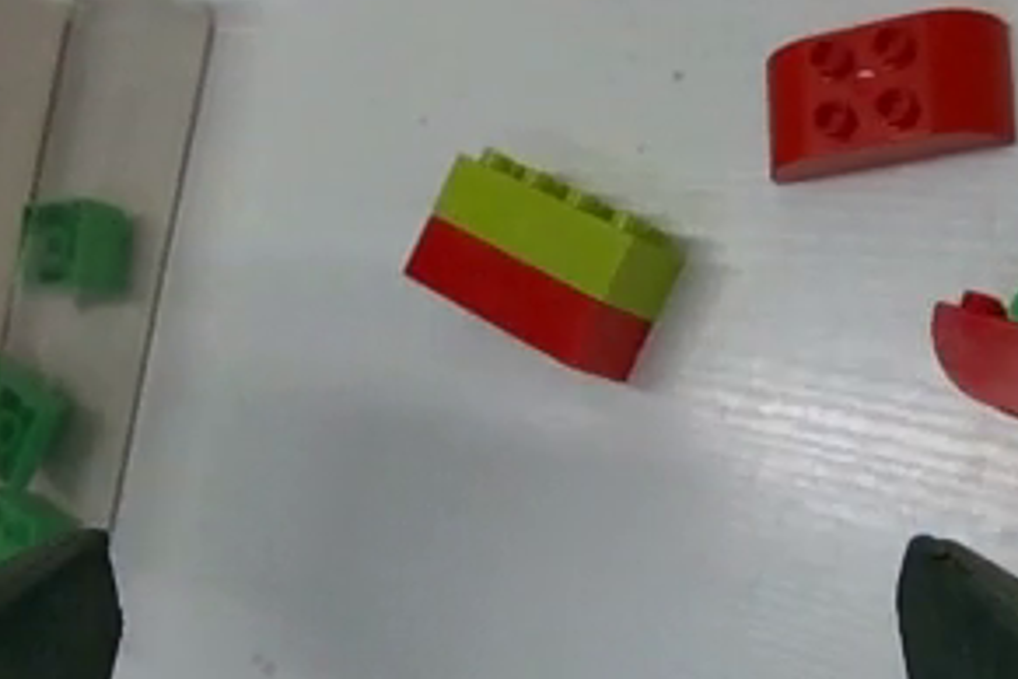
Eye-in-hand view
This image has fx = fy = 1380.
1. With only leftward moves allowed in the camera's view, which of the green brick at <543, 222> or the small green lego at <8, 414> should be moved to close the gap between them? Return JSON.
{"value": "the green brick"}
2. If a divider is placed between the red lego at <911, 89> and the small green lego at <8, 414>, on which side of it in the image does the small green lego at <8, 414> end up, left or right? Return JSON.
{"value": "left"}
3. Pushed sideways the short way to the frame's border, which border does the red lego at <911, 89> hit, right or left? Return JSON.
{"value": "right"}
